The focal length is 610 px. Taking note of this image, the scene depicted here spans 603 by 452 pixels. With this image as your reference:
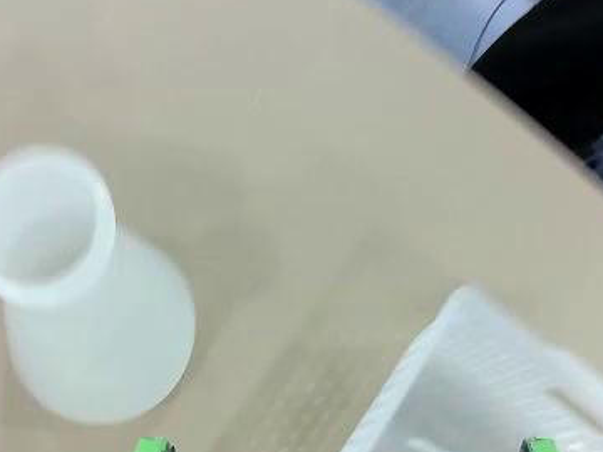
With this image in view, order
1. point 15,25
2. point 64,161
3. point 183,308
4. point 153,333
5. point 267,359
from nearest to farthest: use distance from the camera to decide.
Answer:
point 64,161, point 153,333, point 183,308, point 267,359, point 15,25

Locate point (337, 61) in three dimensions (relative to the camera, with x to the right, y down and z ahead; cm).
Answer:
(2.4, -11.6, 41.4)

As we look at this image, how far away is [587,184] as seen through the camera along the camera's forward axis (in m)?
0.424

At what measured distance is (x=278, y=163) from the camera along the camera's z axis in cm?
38.0

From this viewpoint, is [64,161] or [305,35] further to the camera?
[305,35]

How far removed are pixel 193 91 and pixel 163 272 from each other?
14.2 cm

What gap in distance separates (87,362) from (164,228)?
130mm

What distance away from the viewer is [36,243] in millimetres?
175

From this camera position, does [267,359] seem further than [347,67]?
No

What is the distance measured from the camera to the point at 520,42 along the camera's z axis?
3.165ft

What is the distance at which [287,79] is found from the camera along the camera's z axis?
0.401 meters

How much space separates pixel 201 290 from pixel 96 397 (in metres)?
0.097

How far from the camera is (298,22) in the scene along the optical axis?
1.375 ft

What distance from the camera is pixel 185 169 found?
14.46 inches

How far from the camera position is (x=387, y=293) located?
0.365 meters

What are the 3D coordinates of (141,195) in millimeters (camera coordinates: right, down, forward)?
(-97, -20, 357)

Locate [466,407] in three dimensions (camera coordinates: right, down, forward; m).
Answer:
(0.102, 0.111, 0.351)

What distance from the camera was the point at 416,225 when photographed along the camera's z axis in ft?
1.258

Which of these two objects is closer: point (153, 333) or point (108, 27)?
point (153, 333)

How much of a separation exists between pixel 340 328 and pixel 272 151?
11.9 cm

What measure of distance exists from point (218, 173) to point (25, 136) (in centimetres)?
12.8

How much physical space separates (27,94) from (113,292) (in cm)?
22.9

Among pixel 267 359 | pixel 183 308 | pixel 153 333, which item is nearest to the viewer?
pixel 153 333
